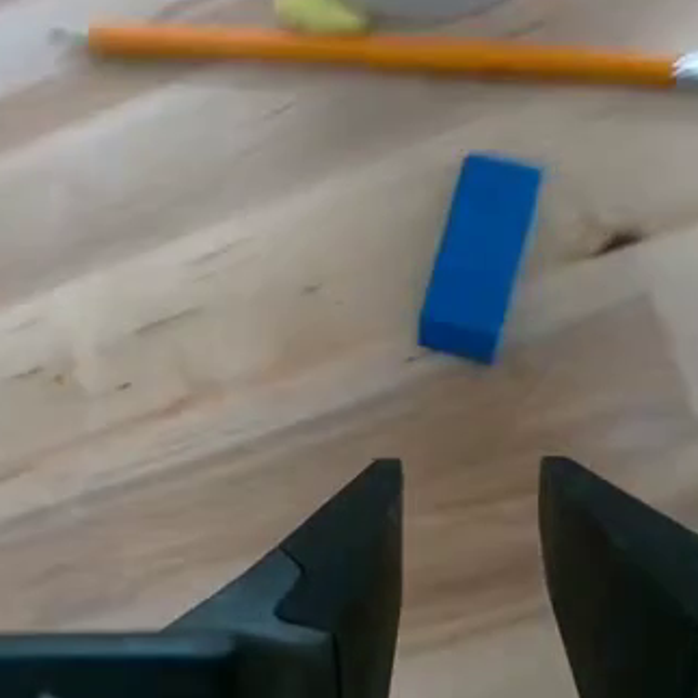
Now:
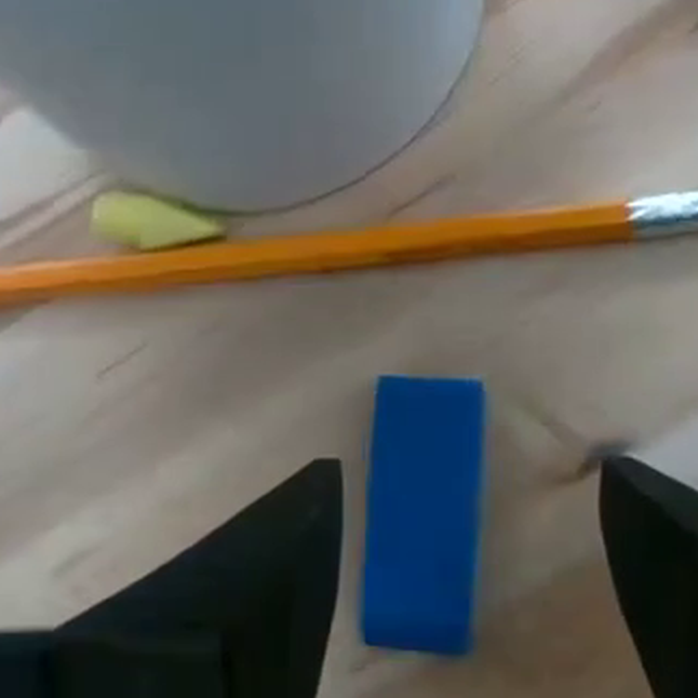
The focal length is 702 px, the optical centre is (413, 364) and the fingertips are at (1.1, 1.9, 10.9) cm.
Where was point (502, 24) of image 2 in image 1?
out of view
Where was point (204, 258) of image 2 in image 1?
[351, 45]
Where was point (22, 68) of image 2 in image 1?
out of view
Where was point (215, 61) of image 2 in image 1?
out of view
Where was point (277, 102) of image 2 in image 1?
out of view
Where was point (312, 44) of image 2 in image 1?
out of view
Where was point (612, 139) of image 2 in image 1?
[676, 11]
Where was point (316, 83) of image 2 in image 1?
out of view
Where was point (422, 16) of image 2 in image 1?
out of view
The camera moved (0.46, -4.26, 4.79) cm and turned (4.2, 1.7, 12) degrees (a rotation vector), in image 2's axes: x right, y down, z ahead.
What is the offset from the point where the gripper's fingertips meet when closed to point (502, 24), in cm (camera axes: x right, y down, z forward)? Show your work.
Match in image 1: out of view, so can't triangulate
Depth by eye ≈ 13.6 cm
Right of the camera = (x - centre x) · depth / focal length = (502 - 413) · 13.6 / 702 = 1.7 cm
Down from the camera = (y - centre y) · depth / focal length = (24 - 364) · 13.6 / 702 = -6.6 cm
From the fingertips = (right, down, depth) - fingertips = (1.7, -6.6, 13.6) - (1.1, 1.9, 10.9) = (0.6, -8.5, 2.7) cm
If I closed now, would that point be between the fingertips? no
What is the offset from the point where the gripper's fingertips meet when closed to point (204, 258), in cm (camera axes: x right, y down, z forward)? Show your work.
Match in image 1: (351, 45)
Lens distortion: small
Without the rotation = (351, 45) rotated by (-4.2, -1.7, -12) degrees = (274, 125)
Disparity in y = 125 - 258 = -133 px
Pixels from centre = 125 - 364 = -239 px
Depth = (focal length · move down - pixels from centre · move ahead) / disparity = (702 · (-4.26) - (-239) · 4.79) / (-133) = (-2990.52 - (-1144.81)) / (-133) = -1845.71 / (-133) = 13.9 cm
Right of the camera = (x - centre x) · depth / focal length = (204 - 413) · 13.9 / 702 = -4.1 cm
Down from the camera = (y - centre y) · depth / focal length = (258 - 364) · 13.9 / 702 = -2.1 cm
From the fingertips = (right, down, depth) - fingertips = (-4.1, -2.1, 13.9) - (1.1, 1.9, 10.9) = (-5.2, -4.0, 3.0) cm
If I closed now, would that point be between the fingertips? no
